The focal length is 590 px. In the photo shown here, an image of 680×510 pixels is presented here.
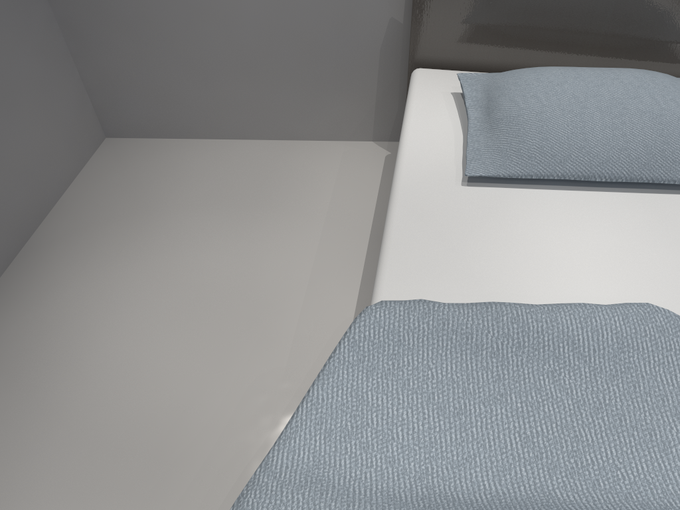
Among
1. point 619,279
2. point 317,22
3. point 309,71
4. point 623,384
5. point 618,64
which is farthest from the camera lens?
point 309,71

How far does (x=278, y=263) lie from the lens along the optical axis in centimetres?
197

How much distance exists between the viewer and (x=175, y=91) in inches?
88.1

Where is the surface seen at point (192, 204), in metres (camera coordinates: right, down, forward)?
(-0.54, -0.18, 2.16)

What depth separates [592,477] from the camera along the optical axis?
1.04 metres

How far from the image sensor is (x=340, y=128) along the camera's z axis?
7.62 feet

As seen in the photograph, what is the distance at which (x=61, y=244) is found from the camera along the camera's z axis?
206cm

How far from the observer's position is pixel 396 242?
1.45 metres

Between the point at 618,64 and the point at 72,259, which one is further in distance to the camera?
the point at 72,259

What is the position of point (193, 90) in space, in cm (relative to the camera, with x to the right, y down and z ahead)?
(-55, -62, 223)

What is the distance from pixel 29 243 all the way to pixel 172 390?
840 mm

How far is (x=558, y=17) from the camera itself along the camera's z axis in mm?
1776

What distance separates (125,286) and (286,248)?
54cm

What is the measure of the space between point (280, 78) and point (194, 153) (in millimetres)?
476

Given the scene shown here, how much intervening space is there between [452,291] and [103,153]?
166cm

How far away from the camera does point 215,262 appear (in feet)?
6.50

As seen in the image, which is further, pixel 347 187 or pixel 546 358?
pixel 347 187

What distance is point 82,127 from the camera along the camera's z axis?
2.27 m

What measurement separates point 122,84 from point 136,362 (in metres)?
1.10

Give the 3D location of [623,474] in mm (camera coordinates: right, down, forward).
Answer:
(502, 388, 1041)

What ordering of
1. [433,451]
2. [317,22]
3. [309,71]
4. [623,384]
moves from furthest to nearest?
[309,71]
[317,22]
[623,384]
[433,451]

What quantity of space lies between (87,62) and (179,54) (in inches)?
13.9

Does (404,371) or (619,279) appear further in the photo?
(619,279)
